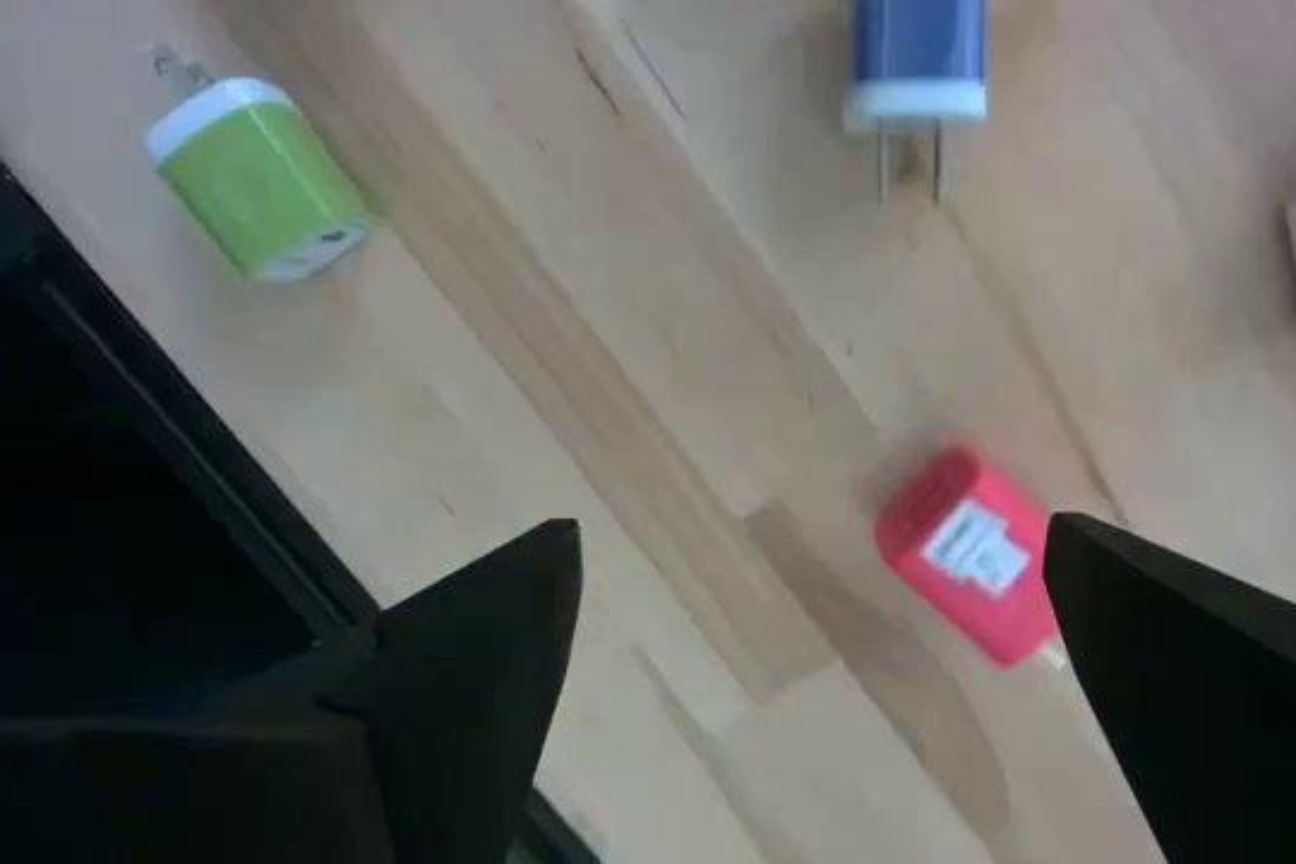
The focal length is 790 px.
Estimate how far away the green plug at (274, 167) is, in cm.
17.0
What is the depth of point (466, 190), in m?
0.190
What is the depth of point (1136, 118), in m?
0.181
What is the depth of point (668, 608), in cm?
21.3
